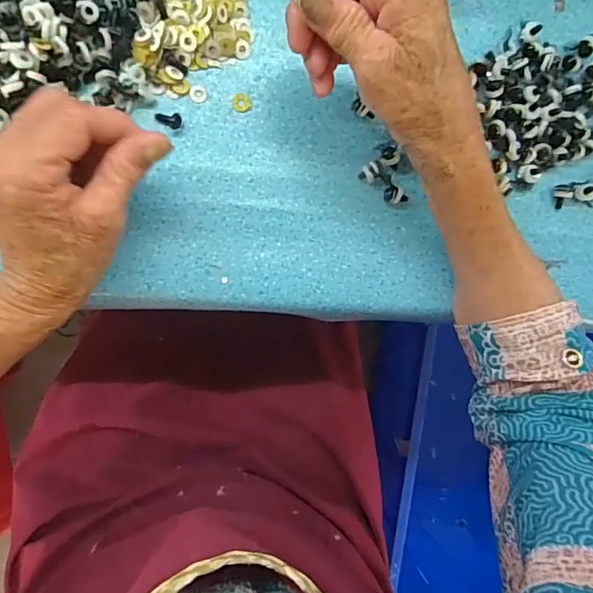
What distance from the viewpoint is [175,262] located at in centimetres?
32.2

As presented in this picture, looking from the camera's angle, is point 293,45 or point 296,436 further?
point 296,436

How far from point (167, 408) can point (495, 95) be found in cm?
37.6

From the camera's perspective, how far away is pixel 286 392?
18.63 inches

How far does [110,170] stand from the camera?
257mm

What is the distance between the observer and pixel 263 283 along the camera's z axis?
1.088 ft

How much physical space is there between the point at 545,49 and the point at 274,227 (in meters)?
0.235

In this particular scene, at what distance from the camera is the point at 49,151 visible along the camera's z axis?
23.4cm

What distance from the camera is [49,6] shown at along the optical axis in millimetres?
289

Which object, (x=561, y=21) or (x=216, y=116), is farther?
(x=561, y=21)

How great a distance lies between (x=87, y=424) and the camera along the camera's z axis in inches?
17.08

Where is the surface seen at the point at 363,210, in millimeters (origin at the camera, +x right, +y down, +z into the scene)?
(48, -61, 344)

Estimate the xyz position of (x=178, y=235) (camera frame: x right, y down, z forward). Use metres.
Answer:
(-0.078, -0.040, 0.323)

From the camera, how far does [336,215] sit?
0.340 meters

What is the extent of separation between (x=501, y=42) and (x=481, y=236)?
0.162 meters

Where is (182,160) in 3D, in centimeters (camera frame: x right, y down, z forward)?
(-7.6, -9.0, 32.2)

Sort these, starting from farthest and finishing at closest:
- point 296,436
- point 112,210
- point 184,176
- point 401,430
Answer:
1. point 401,430
2. point 296,436
3. point 184,176
4. point 112,210

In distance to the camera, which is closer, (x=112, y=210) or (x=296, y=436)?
(x=112, y=210)

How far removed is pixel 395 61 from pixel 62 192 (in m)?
0.179

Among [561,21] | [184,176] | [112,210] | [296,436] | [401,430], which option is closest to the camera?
[112,210]

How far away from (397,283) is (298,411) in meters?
0.185

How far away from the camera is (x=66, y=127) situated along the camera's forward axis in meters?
0.237

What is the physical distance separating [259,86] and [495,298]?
20.9 centimetres
